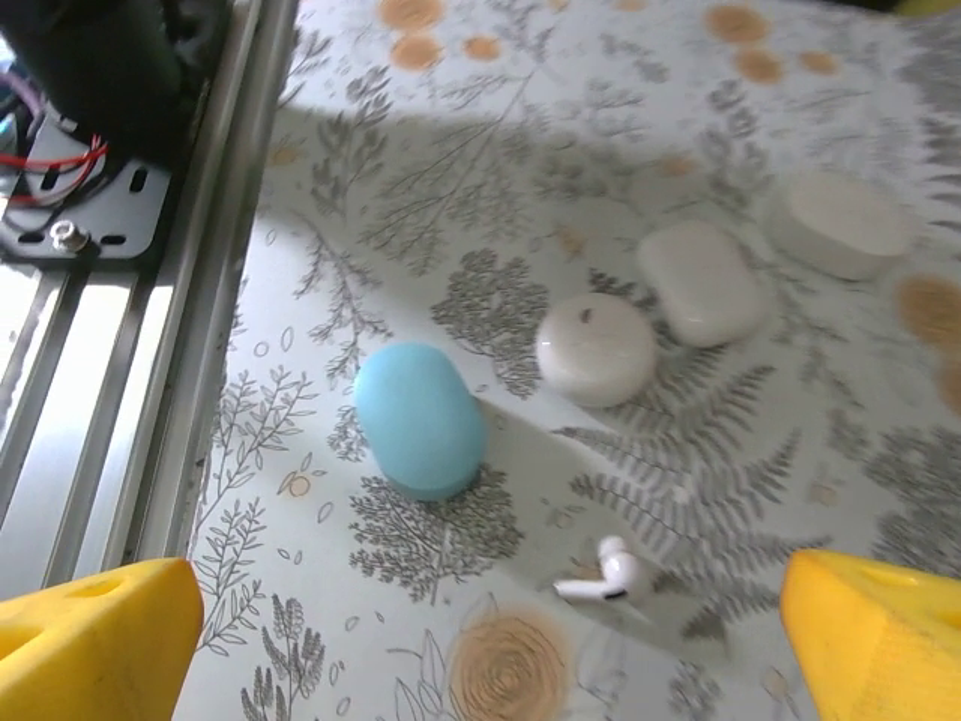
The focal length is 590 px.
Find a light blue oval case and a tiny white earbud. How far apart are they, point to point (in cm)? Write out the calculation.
Light blue oval case: at (418, 413), depth ≈ 20.7 cm
Tiny white earbud: at (625, 574), depth ≈ 19.8 cm
Offset across the image ≈ 8.9 cm
Depth offset = 20.7 - 19.8 = 0.9 cm
Straight-line distance = √(offset across the image² + depth offset²) = √(8.9² + 0.9²) = 8.9 cm
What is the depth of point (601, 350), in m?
0.230
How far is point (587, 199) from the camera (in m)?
0.292
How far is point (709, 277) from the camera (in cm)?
25.0
